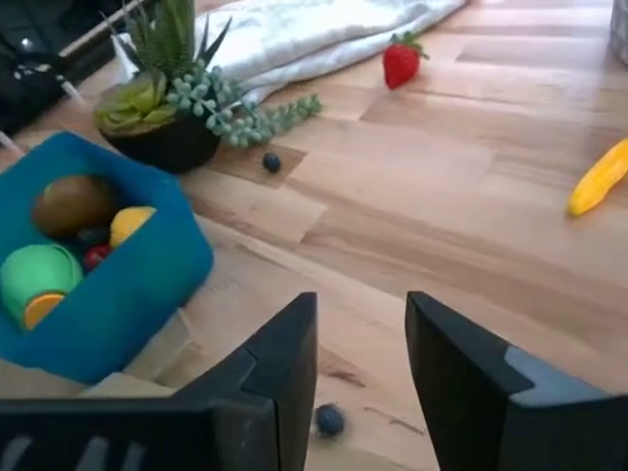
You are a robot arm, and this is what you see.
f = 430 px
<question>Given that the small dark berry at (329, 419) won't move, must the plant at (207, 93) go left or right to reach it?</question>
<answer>right</answer>
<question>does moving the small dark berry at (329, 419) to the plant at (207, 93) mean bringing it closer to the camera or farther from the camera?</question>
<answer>farther</answer>
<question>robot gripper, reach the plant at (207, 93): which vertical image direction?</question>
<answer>up</answer>
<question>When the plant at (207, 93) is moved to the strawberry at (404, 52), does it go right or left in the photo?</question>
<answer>right</answer>
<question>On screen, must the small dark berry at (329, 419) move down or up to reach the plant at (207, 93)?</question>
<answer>up</answer>
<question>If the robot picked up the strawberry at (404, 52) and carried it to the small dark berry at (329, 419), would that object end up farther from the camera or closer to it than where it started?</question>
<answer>closer</answer>
